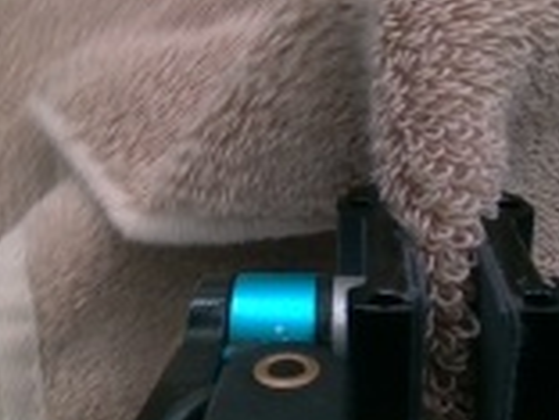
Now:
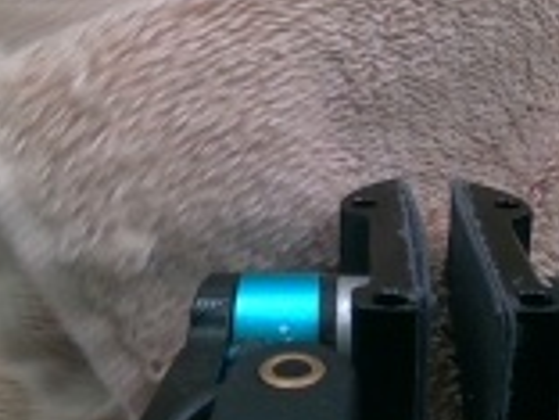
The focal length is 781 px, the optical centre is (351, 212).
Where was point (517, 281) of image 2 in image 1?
on the gripper
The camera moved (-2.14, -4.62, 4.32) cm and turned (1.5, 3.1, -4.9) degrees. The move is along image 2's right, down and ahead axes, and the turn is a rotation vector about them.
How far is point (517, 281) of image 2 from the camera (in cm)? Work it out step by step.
Match in image 1: it moves with the camera, so can't triangulate
Depth by eye: about 8.4 cm
